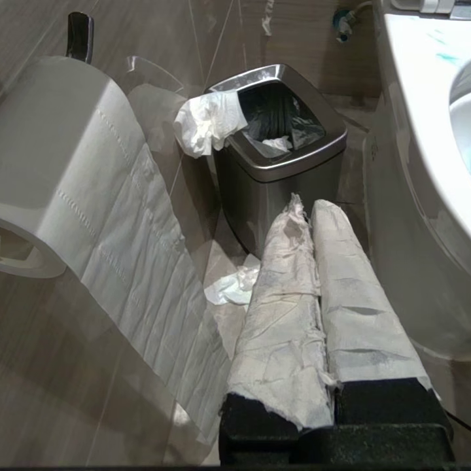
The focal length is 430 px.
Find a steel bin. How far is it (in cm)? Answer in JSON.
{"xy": [273, 177], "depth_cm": 63.5}
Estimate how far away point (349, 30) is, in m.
1.011
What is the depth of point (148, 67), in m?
0.509
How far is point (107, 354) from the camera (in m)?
0.453
